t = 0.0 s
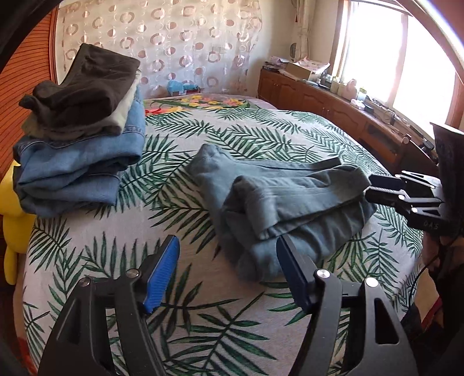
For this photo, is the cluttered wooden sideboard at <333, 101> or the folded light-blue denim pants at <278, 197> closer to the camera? The folded light-blue denim pants.
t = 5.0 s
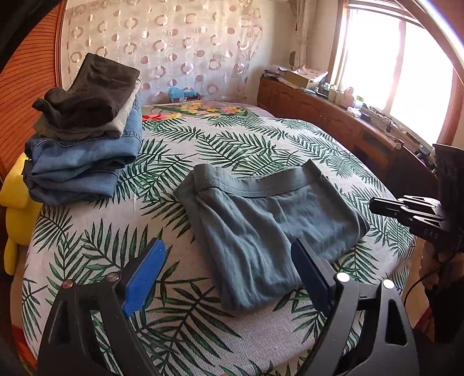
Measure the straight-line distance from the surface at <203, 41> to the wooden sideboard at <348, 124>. 161 cm.
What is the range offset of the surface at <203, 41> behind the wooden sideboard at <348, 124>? 26 cm.
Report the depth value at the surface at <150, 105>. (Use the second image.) 113 cm.
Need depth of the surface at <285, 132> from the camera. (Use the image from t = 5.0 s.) 39 cm.
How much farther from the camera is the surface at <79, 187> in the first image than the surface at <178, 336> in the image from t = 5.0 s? 3 cm.
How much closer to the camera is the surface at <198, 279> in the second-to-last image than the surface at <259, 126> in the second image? 26 cm.
